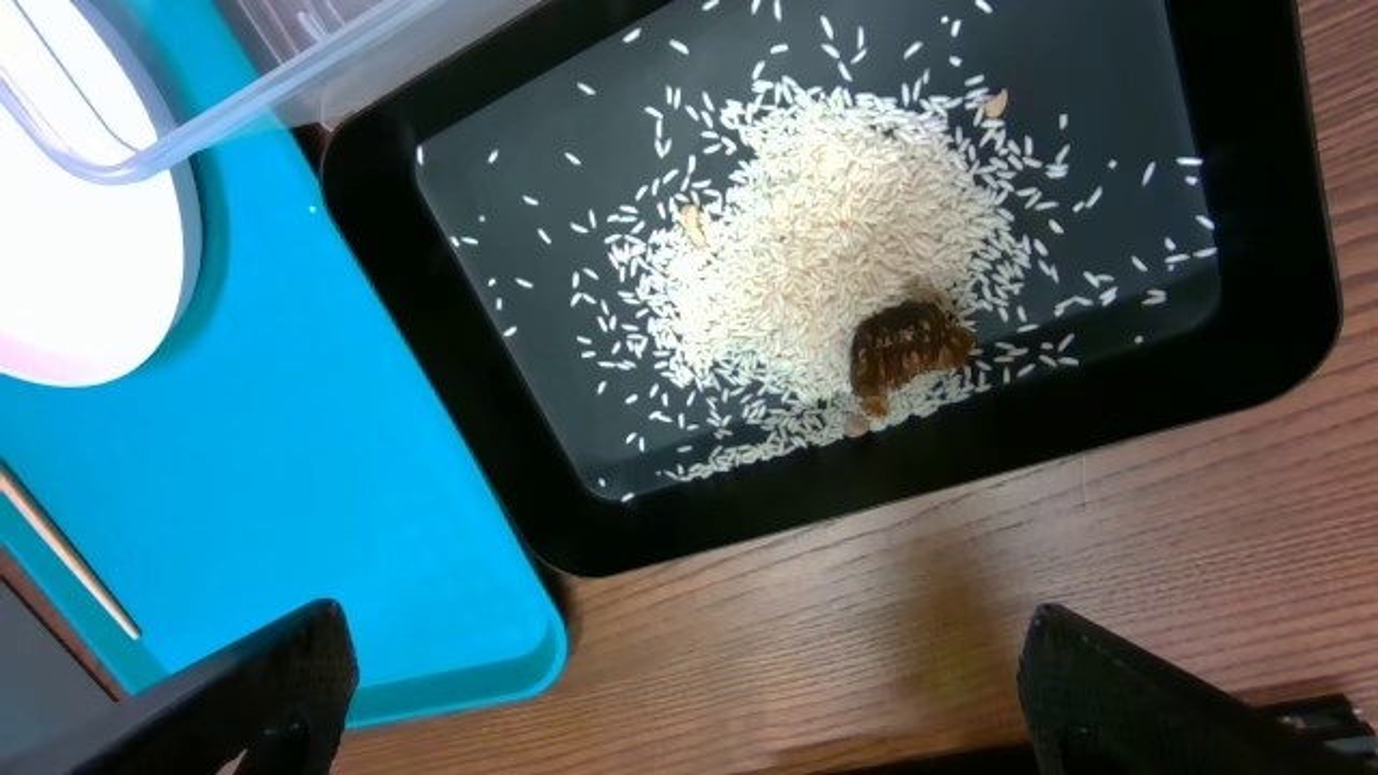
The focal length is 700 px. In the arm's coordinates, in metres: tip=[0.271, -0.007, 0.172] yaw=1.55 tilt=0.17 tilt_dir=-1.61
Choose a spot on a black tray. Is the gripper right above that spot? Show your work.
Black tray: at (1228, 358)
Going straight down, the gripper lands at: (770, 285)
Error right in the picture ≈ 0.145 m
Error up in the picture ≈ -0.011 m
Picture right, in the arm's axes = (cos(yaw), sin(yaw)) = (cos(1.55), sin(1.55)) = (0.021, 1.000)
Picture up, in the arm's axes = (-sin(yaw), cos(yaw)) = (-1.000, 0.021)
Move = error right * picture right + error up * picture up = 0.145 * (0.021, 1.000) + (-0.011) * (-1.000, 0.021) = (0.014, 0.145) m
New position = tip + move = (0.271, -0.007) + (0.014, 0.145) = (0.285, 0.138) m
Distance to move = sqrt(0.014^2 + 0.145^2) = 0.146 m
Lined up (within 0.02 m)? 0.146 >= 0.02, so no
